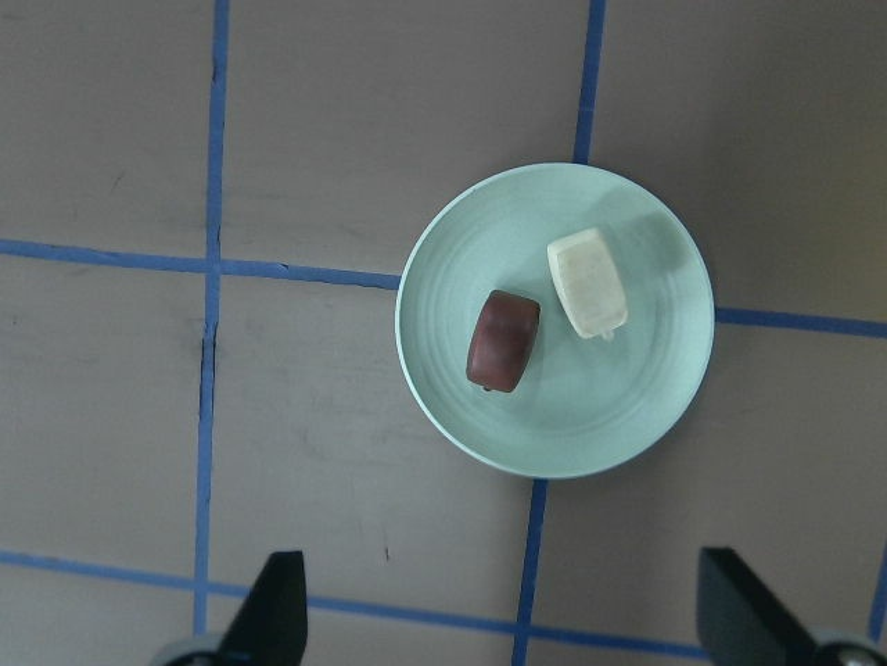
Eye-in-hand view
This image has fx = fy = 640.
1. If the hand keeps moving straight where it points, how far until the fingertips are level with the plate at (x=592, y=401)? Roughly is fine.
0.27 metres
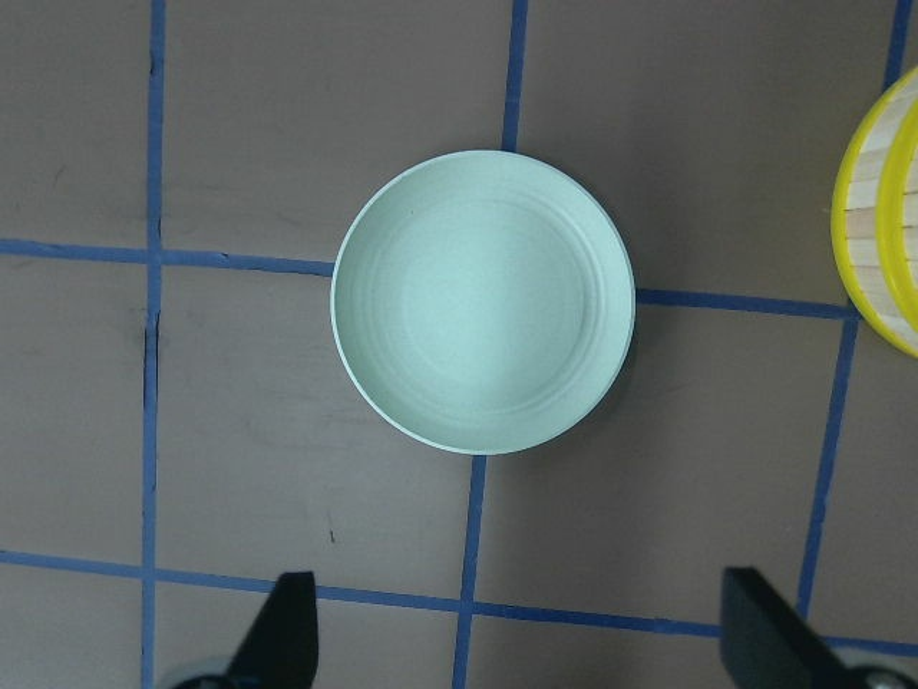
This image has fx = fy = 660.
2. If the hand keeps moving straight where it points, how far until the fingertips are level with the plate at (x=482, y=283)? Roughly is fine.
0.31 metres
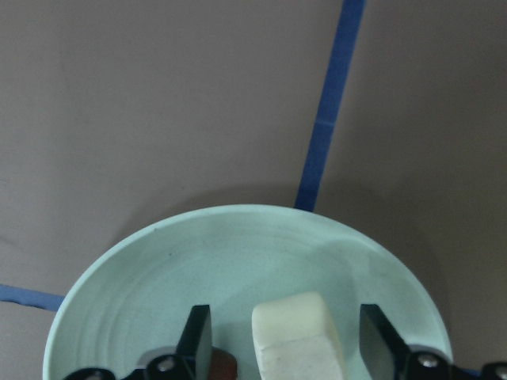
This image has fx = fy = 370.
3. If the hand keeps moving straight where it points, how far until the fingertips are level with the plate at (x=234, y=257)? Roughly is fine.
0.03 metres
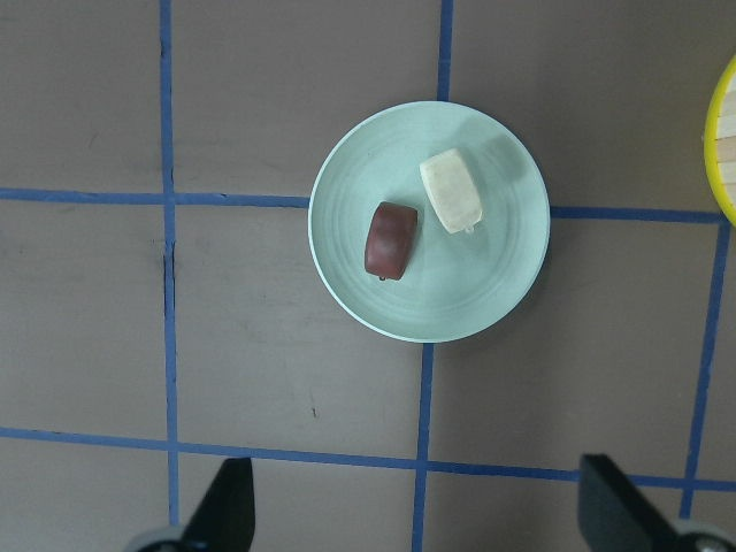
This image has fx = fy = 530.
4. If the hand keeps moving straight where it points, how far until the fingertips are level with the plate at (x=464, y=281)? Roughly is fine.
0.31 metres
